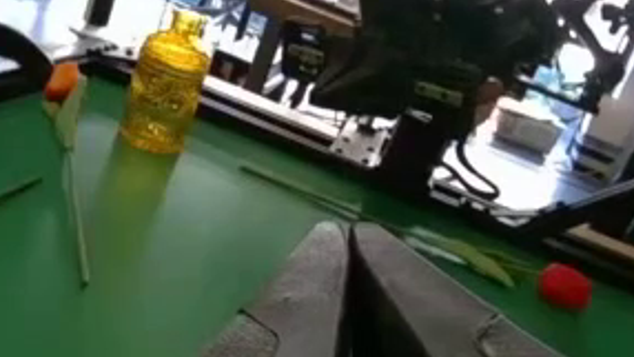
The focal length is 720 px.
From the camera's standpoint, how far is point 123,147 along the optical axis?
62.7cm

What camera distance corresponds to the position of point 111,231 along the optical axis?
48.7 centimetres

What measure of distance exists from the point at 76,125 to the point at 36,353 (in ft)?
1.06

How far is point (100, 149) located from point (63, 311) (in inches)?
9.40

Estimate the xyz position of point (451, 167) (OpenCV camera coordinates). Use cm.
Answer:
(14.8, -1.4, 81.1)

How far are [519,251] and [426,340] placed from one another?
71.1 cm

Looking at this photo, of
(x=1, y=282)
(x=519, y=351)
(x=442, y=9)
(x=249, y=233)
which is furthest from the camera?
(x=442, y=9)

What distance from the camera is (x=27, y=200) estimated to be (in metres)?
0.48

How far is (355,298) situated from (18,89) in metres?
0.64

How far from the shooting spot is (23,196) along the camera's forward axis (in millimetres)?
488

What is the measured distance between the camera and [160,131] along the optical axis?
0.64m

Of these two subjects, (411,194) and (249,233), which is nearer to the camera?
(249,233)

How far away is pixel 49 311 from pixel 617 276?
23.12 inches

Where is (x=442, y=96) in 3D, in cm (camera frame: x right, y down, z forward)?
(10.2, -6.8, 59.7)

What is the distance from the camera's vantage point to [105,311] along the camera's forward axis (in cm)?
40.6

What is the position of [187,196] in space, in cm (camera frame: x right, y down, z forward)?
(-10.7, 1.4, 58.3)

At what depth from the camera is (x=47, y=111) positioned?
635 millimetres

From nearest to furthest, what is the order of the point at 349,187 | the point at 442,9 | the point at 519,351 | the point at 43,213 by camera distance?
the point at 519,351, the point at 43,213, the point at 442,9, the point at 349,187

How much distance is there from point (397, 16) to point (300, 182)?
0.634 feet

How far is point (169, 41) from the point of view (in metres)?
0.62

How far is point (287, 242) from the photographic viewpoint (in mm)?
570

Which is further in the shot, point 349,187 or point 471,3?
point 349,187

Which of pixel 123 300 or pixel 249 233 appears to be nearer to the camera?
pixel 123 300
